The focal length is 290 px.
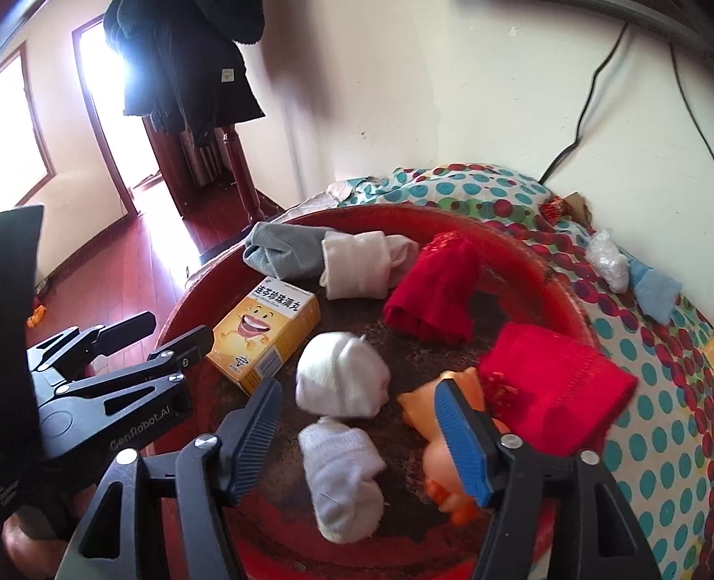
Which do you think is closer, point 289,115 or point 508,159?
point 508,159

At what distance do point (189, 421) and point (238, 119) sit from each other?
82.5cm

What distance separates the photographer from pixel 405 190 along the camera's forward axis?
362mm

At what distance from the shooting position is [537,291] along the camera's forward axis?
213 mm

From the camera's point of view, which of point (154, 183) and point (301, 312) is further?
point (154, 183)

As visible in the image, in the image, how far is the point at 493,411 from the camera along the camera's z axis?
14.4 centimetres

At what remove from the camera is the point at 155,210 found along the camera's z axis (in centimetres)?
206.7

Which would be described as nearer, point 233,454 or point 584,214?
point 233,454

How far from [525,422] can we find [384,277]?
0.472ft

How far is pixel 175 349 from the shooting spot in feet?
0.453

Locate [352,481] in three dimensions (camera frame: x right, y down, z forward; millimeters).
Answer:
(-2, 83, 107)

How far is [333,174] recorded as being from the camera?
862 millimetres

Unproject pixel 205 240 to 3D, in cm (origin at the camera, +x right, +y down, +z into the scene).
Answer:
(-88.4, -30.4, 153.0)

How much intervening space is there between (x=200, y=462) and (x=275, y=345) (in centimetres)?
13.3

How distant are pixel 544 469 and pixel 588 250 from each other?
0.980ft

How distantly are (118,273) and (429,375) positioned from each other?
6.890 feet

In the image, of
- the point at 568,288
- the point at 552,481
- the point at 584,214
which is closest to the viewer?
the point at 552,481

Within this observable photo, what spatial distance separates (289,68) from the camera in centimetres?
72.3

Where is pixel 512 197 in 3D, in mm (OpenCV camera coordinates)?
(195, -119, 318)

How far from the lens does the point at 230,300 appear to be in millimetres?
257

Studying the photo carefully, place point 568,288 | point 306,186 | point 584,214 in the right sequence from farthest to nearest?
point 306,186, point 584,214, point 568,288

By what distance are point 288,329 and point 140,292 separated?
5.199ft

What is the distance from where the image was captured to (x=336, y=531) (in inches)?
3.73
